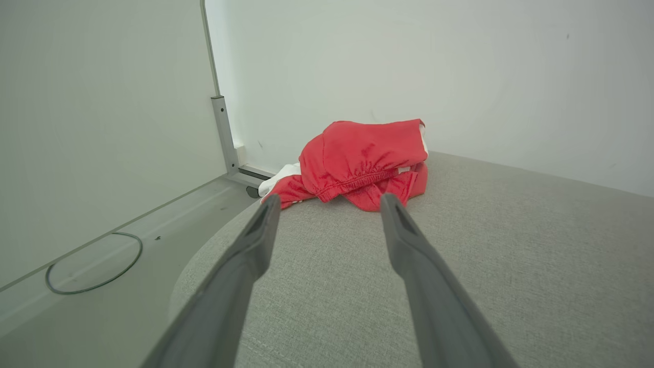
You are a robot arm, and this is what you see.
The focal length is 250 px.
The camera sees point 540,94 at a depth of 55 cm.
Looking at point 187,233 and point 577,290, the one further back is point 187,233.
Depth comparison of point 427,19 and point 269,40: the farther is point 269,40.
